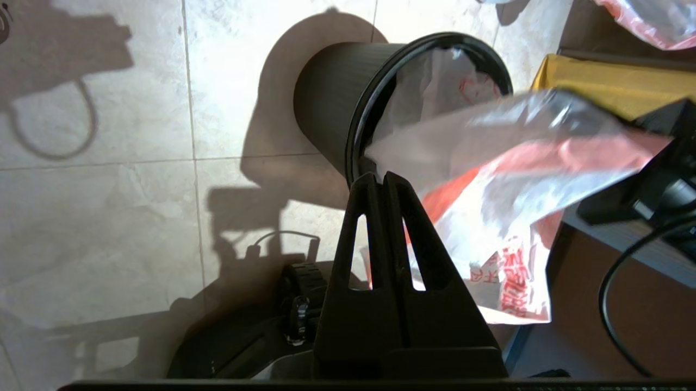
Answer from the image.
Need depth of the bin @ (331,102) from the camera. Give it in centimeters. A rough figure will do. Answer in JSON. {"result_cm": 45}
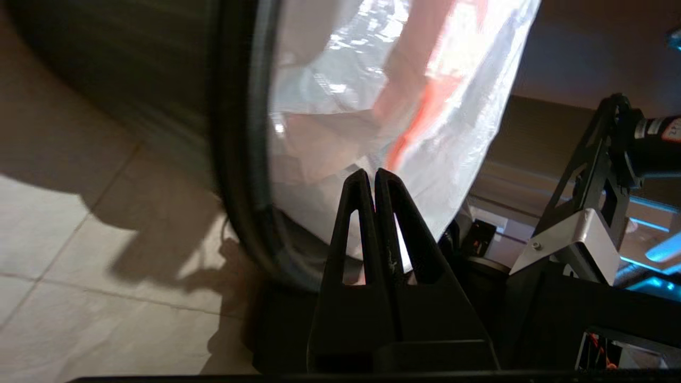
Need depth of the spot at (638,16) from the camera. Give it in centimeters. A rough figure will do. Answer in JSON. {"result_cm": 90}
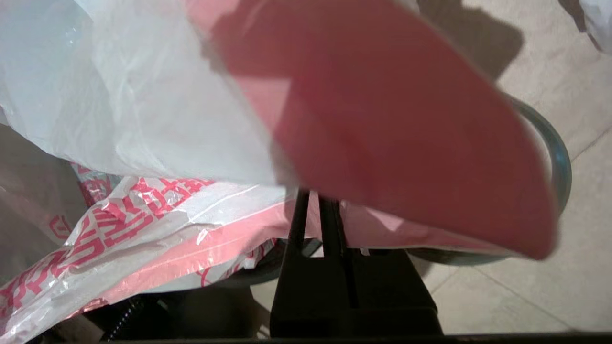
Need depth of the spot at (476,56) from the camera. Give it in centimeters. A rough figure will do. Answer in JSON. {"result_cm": 36}
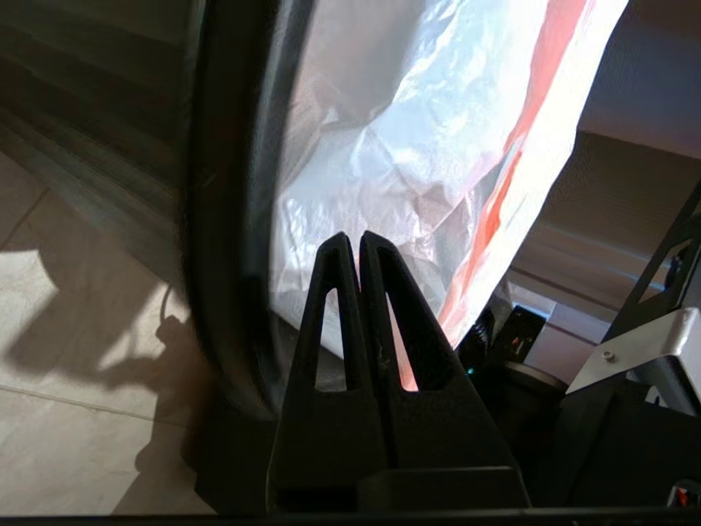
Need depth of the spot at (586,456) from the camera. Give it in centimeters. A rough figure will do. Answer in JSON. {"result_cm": 39}
